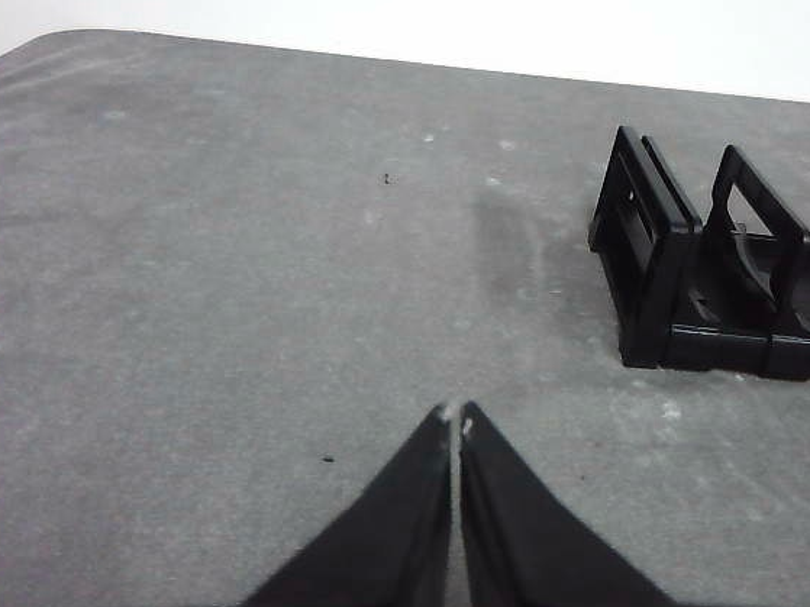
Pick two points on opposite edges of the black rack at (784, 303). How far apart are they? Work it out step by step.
Actual span: about 10.1 cm
Opposite edges: (743, 370), (759, 174)
Span in pixels = sqrt((759 - 743)^2 + (370 - 174)^2) = 197 px
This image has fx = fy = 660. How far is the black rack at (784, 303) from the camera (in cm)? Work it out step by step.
Distance from the camera = focal length * actual span / span in pixels = 660 * 10.1 / 197 = 33.8 cm
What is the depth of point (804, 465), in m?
0.279
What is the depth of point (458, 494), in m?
0.247
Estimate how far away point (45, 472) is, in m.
0.237
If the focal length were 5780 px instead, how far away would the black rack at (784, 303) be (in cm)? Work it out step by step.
Distance from the camera = focal length * actual span / span in pixels = 5780 * 10.1 / 197 = 296.3 cm
